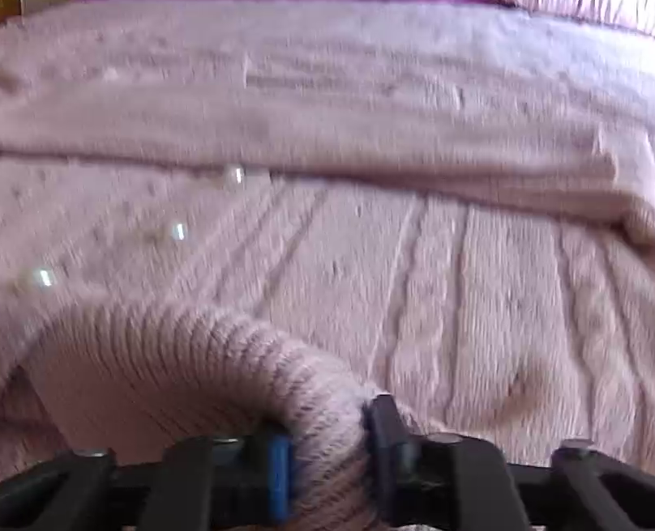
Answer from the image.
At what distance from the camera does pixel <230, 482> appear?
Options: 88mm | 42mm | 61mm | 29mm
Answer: 88mm
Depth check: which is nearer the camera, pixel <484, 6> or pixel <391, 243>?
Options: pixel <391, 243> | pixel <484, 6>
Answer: pixel <391, 243>
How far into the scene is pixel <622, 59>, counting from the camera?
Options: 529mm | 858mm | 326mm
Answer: 858mm
